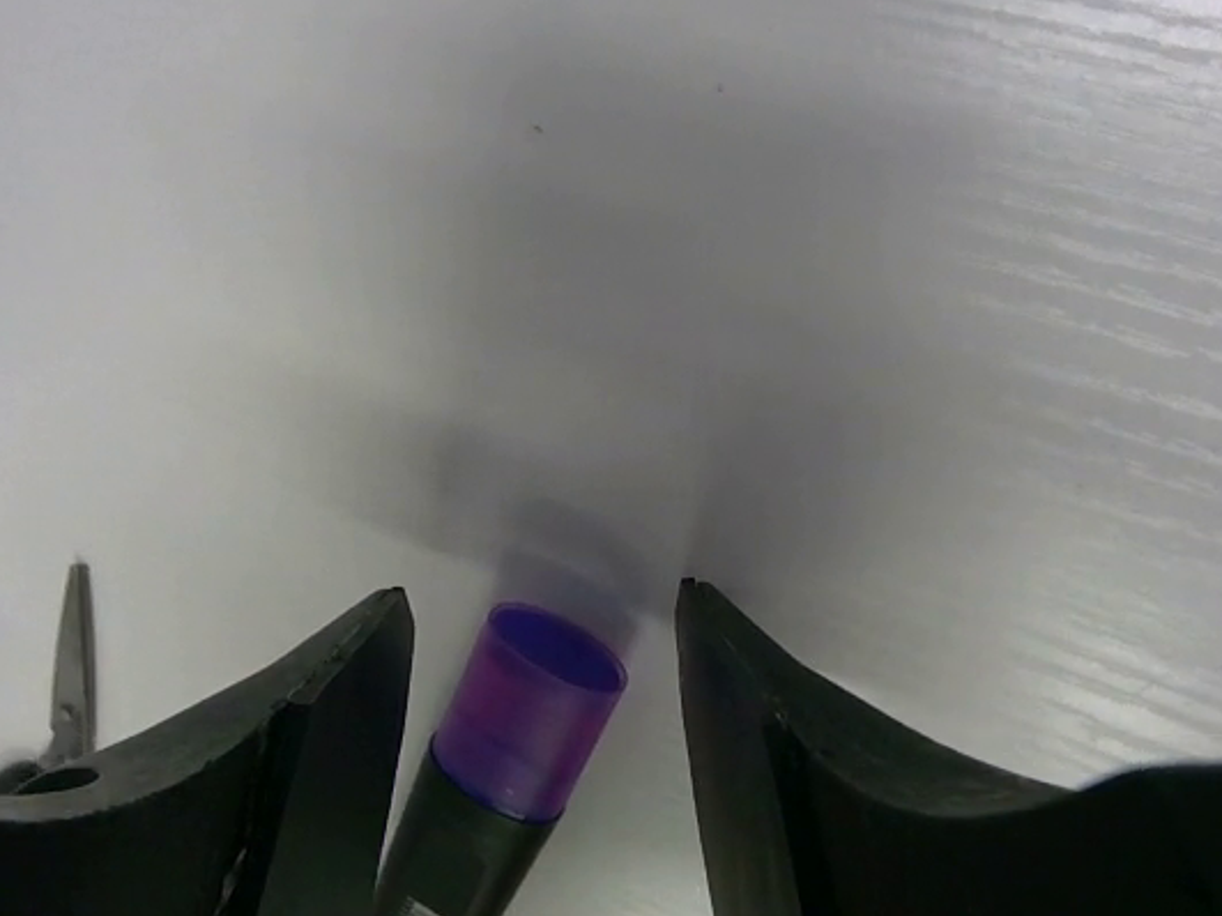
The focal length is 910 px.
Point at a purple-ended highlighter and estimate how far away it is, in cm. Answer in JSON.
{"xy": [541, 684], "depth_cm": 14.7}
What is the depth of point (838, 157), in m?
0.122
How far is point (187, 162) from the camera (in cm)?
15.5
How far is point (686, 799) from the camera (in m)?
0.166
